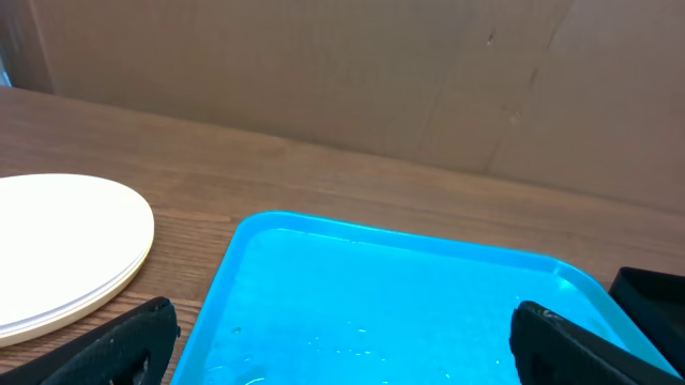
Need depth of the spot at x=480, y=260 from the camera. (in centimeters) Return JSON.
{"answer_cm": 41.0}
Given the spot at x=230, y=233 and the spot at x=552, y=103, return the one closer to the camera. Return JSON.
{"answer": "spot at x=230, y=233"}
What distance is the spot at x=488, y=329 from the camera at in centimeters? Return JSON.
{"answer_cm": 32.0}
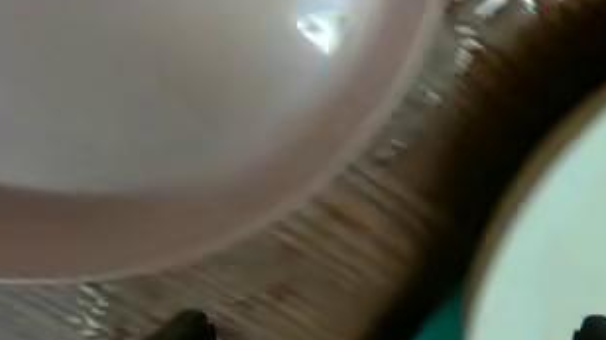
Need depth of the spot at x=87, y=126 from the camera. (in centimeters) Return JSON.
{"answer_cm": 18.4}
What distance is the spot at x=130, y=187 from the camera at in centimeters? Return JSON.
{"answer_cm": 18.8}
